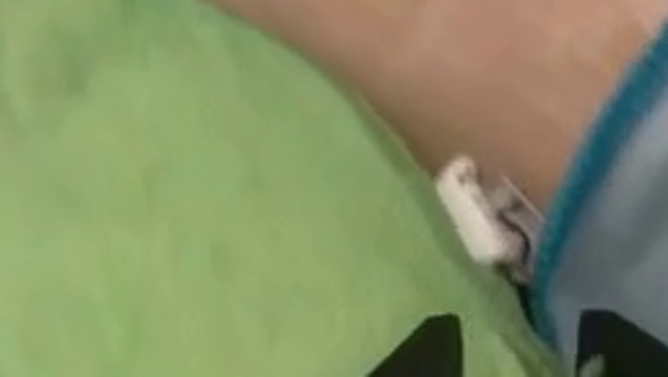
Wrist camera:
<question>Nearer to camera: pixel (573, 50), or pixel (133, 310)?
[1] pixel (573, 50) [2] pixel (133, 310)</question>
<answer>[1]</answer>
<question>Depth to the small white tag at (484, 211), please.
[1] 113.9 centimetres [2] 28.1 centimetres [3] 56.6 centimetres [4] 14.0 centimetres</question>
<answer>[4]</answer>
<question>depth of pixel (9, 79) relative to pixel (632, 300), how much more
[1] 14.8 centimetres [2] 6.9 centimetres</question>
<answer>[1]</answer>
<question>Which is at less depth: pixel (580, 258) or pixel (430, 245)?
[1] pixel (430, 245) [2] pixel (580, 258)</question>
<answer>[2]</answer>
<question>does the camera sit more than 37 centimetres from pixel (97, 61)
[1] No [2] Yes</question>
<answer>[1]</answer>
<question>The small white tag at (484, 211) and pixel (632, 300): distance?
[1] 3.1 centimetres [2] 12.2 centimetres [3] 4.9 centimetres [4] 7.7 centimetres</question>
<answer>[1]</answer>
